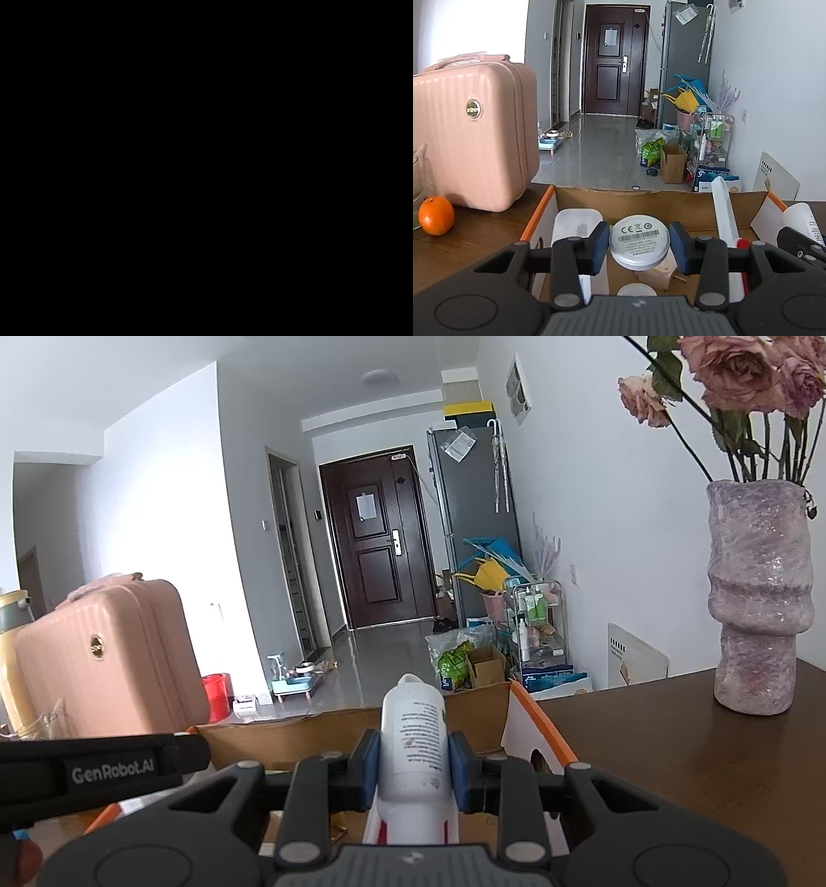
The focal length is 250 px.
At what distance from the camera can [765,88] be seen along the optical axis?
126.4 centimetres

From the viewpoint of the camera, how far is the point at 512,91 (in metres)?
0.321

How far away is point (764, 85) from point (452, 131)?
1.555 m

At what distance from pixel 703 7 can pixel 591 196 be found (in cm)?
286.1

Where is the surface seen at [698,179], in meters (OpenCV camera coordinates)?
(0.576, 0.085, 1.770)

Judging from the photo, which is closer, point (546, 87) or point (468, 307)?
point (468, 307)

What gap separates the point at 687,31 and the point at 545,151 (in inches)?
84.30

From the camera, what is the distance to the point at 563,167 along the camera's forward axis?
249.8 centimetres

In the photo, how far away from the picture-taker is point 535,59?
2588 mm

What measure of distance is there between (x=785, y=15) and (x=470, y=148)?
1486mm

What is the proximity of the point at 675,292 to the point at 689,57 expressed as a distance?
2809mm

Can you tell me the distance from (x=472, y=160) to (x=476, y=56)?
7.35 inches

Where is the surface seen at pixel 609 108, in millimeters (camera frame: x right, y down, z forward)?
(-192, -1128, 4658)

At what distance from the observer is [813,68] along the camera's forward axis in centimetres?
76.7

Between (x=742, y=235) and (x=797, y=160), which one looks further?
(x=797, y=160)

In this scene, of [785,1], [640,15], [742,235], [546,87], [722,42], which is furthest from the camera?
[640,15]

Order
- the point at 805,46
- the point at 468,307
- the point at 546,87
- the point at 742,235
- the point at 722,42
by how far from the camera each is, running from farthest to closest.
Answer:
the point at 546,87
the point at 722,42
the point at 805,46
the point at 742,235
the point at 468,307

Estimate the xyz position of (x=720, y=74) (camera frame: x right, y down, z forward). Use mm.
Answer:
(979, -925, 2180)

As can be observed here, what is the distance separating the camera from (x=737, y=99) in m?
1.727

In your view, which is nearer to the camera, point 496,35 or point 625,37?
point 496,35

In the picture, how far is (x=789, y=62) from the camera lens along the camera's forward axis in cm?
96.7

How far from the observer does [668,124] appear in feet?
9.282

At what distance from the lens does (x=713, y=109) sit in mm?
2000
